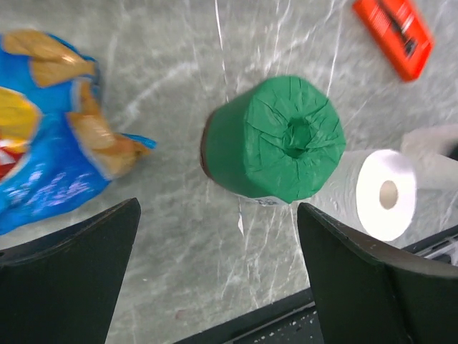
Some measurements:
> Turned upside down, would this picture show the green-wrapped roll at pixel (286, 140) on the gripper's right?
no
> Should someone push the white roll at pixel (386, 194) rightward, as the camera sees it, to bring it within the gripper's reach?
no
> Would it be false to say the white roll at pixel (386, 194) is to the left of the green-wrapped roll at pixel (286, 140) from the camera's view?
yes
> With y growing downward, would a filter keeping objects whose y is greater than the y of the green-wrapped roll at pixel (286, 140) keep the white roll at pixel (386, 194)?
yes
